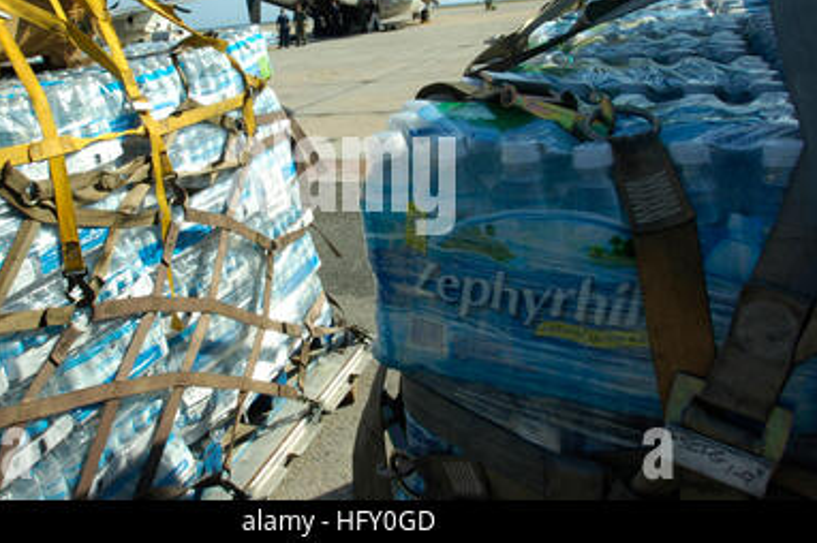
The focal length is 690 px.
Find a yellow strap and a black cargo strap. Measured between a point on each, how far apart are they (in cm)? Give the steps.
Yellow strap: at (135, 97), depth: about 89.9 cm
Black cargo strap: at (666, 259), depth: about 54.8 cm
Offset across the image: about 55.4 cm
Depth offset = 89.9 - 54.8 = 35.1 cm
Total distance = sqrt(offset across the image^2 + depth offset^2) = sqrt(55.4^2 + 35.1^2) = 65.6 cm
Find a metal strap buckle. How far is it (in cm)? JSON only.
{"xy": [723, 441], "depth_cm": 53.2}
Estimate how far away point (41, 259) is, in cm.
80.0
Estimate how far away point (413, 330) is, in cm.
67.5
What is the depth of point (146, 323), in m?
0.888
